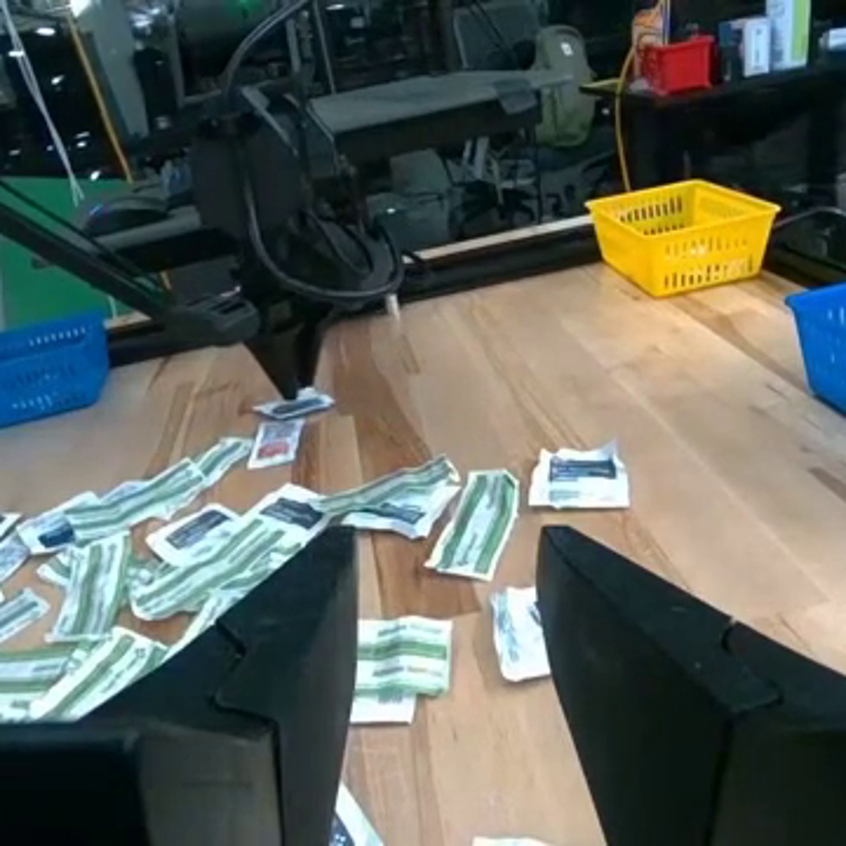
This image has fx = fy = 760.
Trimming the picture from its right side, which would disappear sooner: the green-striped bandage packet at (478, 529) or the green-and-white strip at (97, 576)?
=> the green-striped bandage packet
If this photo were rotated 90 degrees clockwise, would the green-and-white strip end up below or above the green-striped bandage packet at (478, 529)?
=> above
